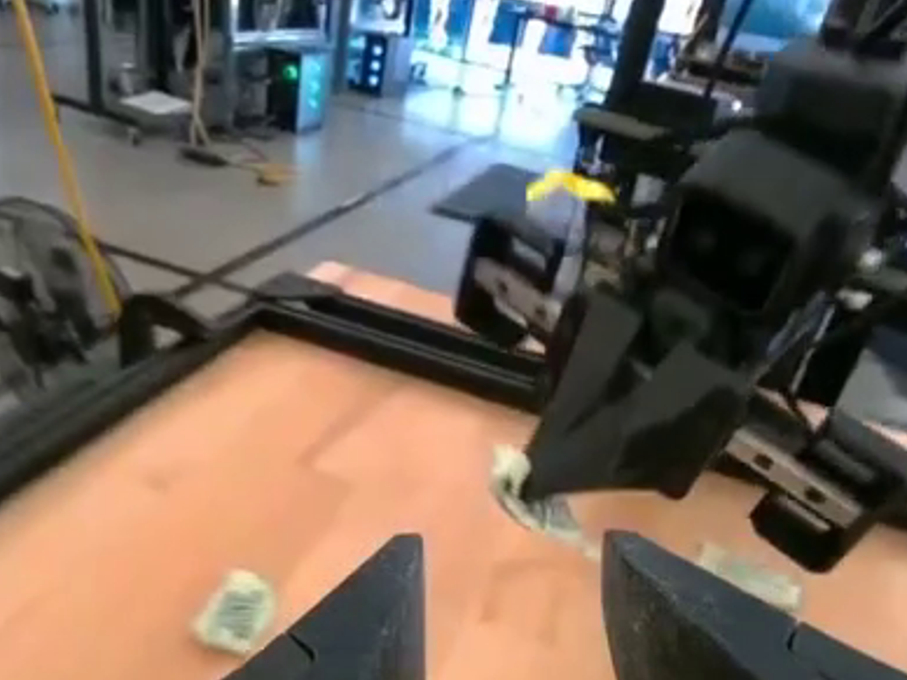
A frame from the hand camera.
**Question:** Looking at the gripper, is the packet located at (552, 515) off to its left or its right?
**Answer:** right

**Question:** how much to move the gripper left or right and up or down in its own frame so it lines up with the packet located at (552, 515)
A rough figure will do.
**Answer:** 1 inch to the right, then 2 inches down

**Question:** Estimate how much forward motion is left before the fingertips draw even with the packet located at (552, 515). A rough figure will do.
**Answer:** 5 inches

